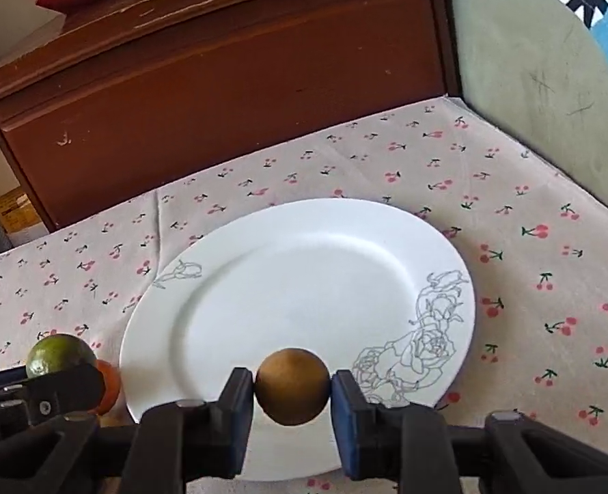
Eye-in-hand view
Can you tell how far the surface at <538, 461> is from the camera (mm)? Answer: ~76 mm
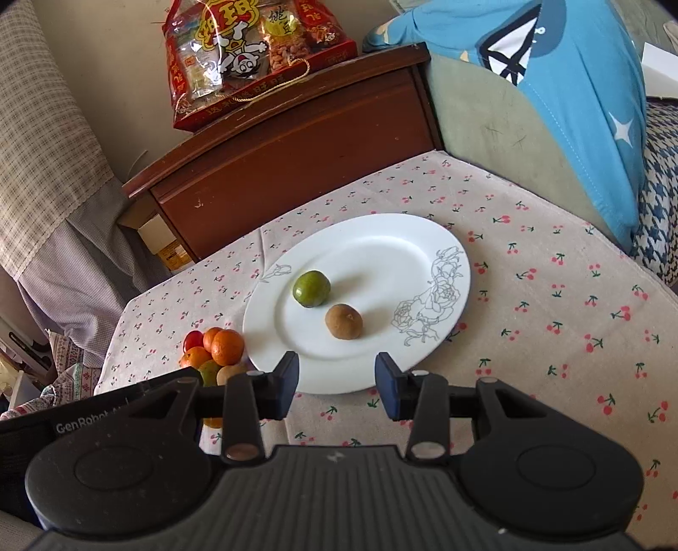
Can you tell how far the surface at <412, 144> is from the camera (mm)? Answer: ~432 mm
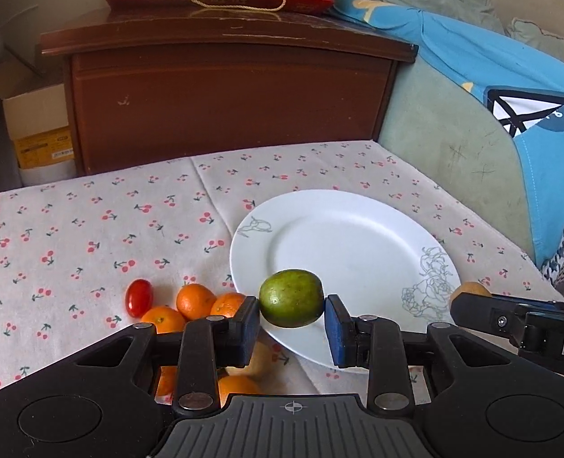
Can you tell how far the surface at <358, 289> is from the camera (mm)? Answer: ~265 mm
